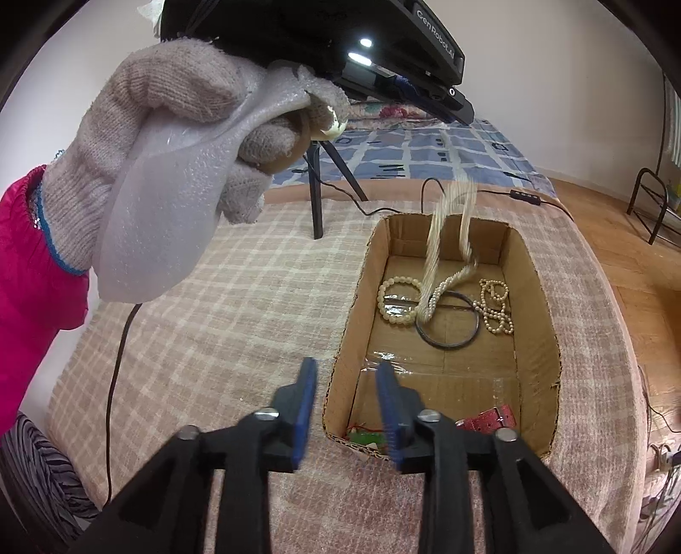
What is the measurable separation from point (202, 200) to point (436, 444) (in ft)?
0.349

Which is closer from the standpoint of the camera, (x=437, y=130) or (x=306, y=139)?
(x=306, y=139)

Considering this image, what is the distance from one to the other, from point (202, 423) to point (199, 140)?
0.269m

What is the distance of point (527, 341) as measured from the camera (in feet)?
0.664

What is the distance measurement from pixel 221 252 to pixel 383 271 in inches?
11.94

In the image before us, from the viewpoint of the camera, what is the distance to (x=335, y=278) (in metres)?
0.339

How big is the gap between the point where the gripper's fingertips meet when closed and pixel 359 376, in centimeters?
11.2

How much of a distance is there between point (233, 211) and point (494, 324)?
264 mm

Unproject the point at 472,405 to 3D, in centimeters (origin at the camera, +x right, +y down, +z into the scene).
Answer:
(11.3, 9.5, 19.5)

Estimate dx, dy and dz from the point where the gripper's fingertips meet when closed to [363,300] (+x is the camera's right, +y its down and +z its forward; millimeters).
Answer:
(19, -33, 115)

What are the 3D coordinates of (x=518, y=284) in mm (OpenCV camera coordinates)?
(193, -13, 241)

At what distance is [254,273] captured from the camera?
0.378 meters

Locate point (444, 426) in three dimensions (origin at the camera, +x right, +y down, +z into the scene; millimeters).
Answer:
(31, 40, 68)

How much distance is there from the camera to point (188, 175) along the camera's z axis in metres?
0.069

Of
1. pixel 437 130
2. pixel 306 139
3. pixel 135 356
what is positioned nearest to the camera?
pixel 306 139

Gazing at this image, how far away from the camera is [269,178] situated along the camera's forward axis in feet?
0.321

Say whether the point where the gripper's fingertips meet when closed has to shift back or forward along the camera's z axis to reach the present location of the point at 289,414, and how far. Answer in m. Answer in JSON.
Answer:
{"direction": "back", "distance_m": 0.050}

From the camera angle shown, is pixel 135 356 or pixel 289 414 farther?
pixel 135 356

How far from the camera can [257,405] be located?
0.236m

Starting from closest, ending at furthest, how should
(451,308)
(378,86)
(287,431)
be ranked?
(287,431), (378,86), (451,308)

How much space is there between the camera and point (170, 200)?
0.069m

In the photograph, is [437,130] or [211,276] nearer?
[211,276]

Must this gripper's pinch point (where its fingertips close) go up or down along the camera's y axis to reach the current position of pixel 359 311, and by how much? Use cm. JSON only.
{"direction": "up", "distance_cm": 2.3}

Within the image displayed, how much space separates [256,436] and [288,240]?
1.264ft

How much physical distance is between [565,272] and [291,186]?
22.88 inches

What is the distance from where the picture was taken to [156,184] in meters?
0.063

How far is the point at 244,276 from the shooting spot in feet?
1.238
